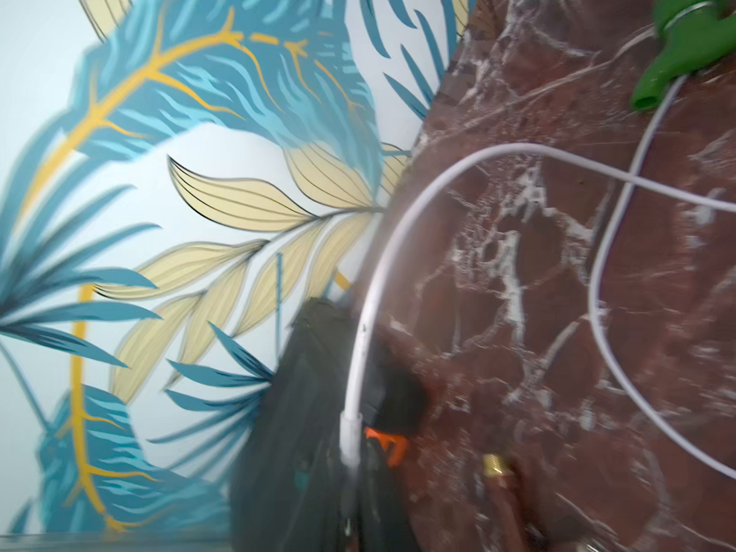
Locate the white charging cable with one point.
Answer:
(384, 247)

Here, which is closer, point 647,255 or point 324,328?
point 647,255

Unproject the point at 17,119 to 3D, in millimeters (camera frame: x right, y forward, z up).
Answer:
(-421, 341, 175)

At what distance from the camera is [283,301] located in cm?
53.9

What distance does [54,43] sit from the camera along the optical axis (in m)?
0.343

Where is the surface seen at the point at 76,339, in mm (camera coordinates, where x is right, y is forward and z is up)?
(-415, 412, -85)

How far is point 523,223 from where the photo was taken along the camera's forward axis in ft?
1.094

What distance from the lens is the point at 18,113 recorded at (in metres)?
0.341

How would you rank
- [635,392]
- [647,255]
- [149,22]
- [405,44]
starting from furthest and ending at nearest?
[405,44] → [149,22] → [647,255] → [635,392]

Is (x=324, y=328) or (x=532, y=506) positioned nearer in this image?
(x=532, y=506)

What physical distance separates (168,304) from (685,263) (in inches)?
22.65

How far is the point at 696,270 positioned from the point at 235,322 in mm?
534

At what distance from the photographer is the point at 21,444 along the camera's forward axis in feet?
1.331

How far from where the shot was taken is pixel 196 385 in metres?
0.500

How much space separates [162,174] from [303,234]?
8.76 inches

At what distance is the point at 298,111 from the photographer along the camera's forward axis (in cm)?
48.6

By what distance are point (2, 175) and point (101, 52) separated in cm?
18.6

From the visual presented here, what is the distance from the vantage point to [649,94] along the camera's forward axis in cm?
26.3
